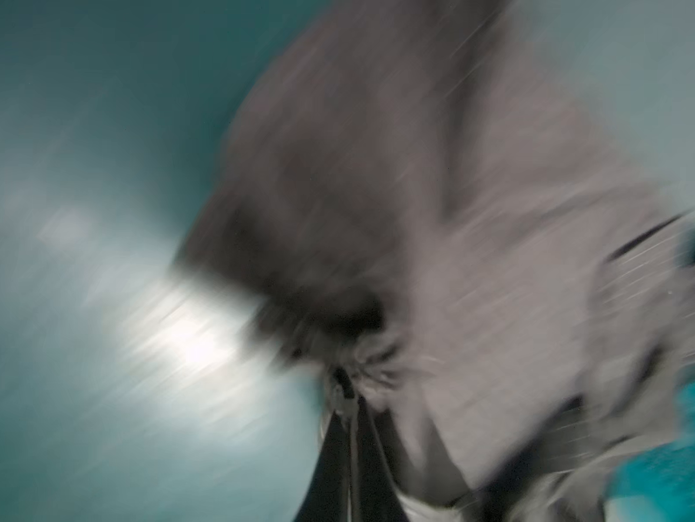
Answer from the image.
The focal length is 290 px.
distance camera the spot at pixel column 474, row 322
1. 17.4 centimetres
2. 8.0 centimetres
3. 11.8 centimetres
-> 1
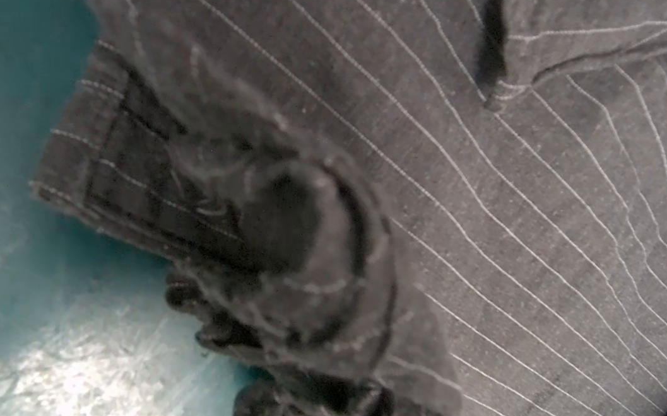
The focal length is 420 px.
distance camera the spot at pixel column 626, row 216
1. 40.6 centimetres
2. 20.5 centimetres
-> 2
